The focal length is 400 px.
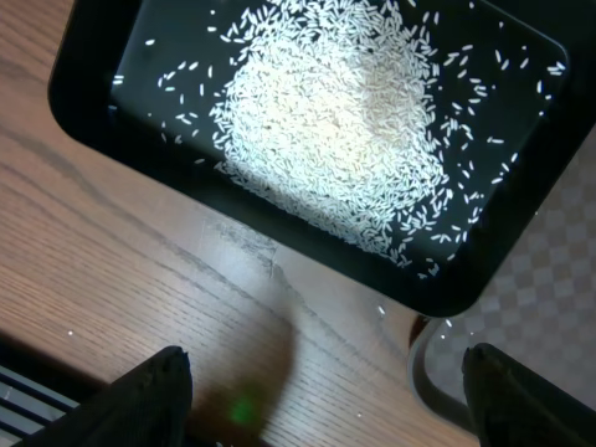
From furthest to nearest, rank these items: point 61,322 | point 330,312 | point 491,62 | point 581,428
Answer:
point 61,322
point 330,312
point 491,62
point 581,428

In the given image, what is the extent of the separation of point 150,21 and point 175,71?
0.104ft

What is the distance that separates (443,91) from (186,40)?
6.31 inches

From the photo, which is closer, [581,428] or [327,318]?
[581,428]

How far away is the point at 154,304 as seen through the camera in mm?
302

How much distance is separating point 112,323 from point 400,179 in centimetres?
23.5

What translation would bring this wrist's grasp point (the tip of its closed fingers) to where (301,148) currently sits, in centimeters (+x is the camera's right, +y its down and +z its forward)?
(-0.3, -8.2, 16.2)

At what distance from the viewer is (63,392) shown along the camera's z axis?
311mm

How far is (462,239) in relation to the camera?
262 millimetres

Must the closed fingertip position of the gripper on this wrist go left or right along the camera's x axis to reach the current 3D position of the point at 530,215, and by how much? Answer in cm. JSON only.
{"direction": "right", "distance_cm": 12.8}

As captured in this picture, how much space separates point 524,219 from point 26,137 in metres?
0.323

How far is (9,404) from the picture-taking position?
0.315 meters

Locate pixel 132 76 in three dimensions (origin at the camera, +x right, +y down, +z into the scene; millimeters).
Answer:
(-104, -93, 260)

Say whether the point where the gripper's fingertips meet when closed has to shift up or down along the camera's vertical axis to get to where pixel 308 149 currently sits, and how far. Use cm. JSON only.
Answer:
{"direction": "up", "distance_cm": 8.1}

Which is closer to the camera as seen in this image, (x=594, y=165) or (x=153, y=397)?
(x=153, y=397)

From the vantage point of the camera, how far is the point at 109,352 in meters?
0.316

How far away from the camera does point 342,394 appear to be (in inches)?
11.99

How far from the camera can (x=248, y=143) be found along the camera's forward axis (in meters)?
0.261

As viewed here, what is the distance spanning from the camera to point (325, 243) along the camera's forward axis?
0.264 metres

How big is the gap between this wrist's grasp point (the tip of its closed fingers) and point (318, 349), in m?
0.211

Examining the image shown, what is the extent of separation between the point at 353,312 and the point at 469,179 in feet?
0.397

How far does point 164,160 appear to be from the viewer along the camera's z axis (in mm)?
266

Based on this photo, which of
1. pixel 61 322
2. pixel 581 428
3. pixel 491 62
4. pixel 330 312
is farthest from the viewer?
pixel 61 322

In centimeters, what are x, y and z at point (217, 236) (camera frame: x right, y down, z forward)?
(-5.5, 0.9, 28.4)

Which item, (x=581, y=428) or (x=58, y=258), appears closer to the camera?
(x=581, y=428)

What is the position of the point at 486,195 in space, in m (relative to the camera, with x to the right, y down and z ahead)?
(0.122, -0.018, 0.254)

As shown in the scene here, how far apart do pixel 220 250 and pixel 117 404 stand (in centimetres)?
22.1
